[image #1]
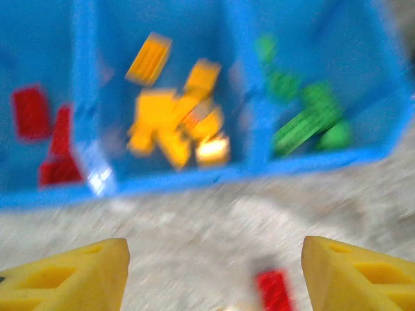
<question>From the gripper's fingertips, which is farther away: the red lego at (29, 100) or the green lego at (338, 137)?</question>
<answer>red lego</answer>
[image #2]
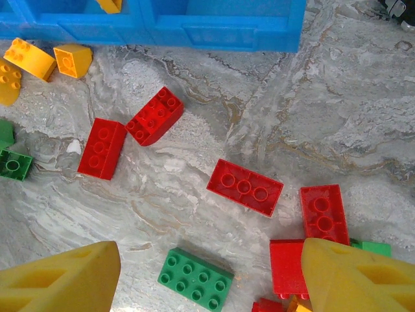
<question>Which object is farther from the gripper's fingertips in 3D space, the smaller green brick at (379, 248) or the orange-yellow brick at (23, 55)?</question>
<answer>orange-yellow brick</answer>
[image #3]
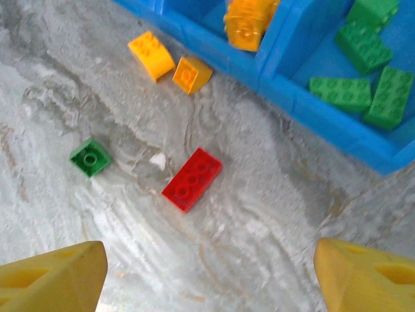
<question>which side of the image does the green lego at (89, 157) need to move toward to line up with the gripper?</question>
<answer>right</answer>
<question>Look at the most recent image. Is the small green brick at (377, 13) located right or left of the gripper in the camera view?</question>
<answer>right</answer>
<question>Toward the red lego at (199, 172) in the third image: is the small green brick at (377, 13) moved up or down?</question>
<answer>down</answer>
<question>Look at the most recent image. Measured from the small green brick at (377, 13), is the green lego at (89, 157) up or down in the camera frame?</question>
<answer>down</answer>
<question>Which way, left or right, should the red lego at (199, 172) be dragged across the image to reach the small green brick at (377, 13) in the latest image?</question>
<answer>right</answer>
